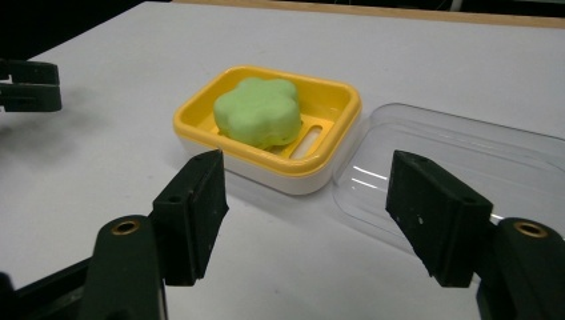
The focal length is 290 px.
**Question:** At which pixel can you see the green flower-shaped soap, and how far away, in centimetres?
**Answer:** (257,110), 20 centimetres

**Question:** Point to a yellow soap dish.
**Answer:** (201,110)

**Question:** Give me the depth of point (247,272). No need to be exact.
**Answer:** Approximately 17 centimetres.

**Question:** Point (97,152) closer than 20 centimetres to the lens?
**Answer:** No.

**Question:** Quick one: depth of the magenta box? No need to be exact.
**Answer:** Not in frame.

